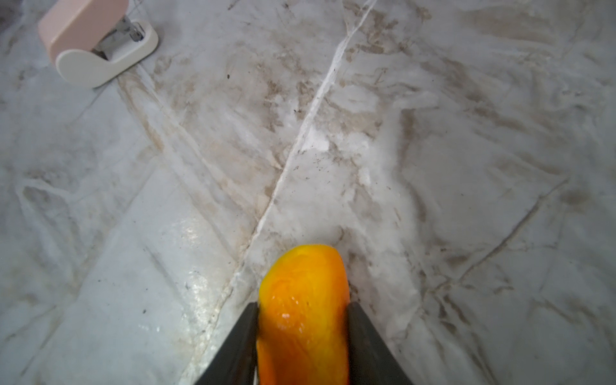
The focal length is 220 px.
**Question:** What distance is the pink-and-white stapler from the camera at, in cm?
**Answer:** About 14.3 centimetres

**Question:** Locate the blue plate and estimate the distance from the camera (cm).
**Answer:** No blue plate visible

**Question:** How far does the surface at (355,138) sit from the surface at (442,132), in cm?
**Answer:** About 5.5 centimetres

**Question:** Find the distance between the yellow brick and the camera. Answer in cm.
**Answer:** Not in frame

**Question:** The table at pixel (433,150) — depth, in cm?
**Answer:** About 13.6 centimetres

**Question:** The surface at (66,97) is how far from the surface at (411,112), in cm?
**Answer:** About 24.9 centimetres

